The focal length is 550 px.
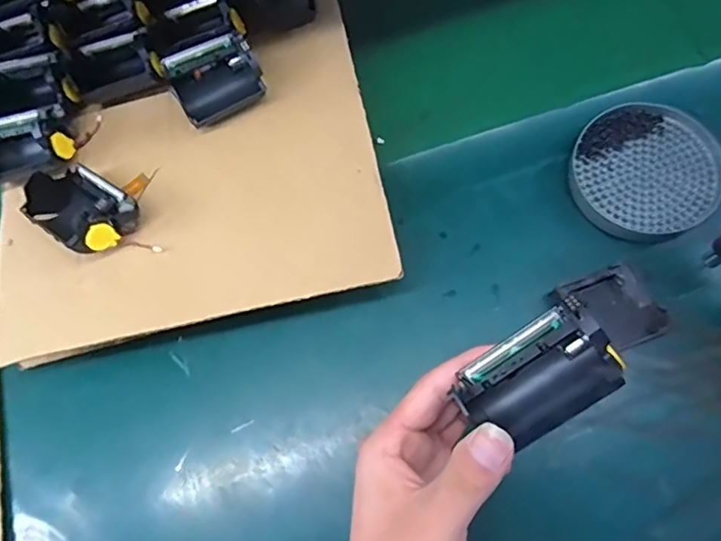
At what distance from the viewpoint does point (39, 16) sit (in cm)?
45.2

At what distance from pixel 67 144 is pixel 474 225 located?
1.080ft

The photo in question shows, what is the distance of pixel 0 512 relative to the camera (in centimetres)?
41.0

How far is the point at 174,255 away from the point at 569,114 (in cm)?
34.1

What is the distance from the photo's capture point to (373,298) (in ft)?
1.439

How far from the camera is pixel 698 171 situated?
1.422ft

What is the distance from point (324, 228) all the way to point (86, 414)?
0.231 metres

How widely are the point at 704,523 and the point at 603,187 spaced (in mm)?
261

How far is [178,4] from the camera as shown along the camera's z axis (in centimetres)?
47.7

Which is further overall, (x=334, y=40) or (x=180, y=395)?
(x=334, y=40)

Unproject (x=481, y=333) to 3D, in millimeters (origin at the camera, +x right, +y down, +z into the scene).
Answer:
(94, 49, 424)

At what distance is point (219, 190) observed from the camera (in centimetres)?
43.0

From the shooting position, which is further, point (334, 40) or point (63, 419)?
point (334, 40)

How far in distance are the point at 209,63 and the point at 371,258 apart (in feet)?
0.693

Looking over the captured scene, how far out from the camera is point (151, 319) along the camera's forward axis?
391mm

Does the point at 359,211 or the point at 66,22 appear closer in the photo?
the point at 359,211

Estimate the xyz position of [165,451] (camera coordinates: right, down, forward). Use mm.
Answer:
(-146, 135, 416)

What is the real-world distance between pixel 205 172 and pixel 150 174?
4.4 cm

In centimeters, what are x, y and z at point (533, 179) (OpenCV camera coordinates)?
(14.5, -7.6, 45.5)

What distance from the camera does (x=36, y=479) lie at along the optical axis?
1.365 feet

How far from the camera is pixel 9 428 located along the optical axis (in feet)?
1.406
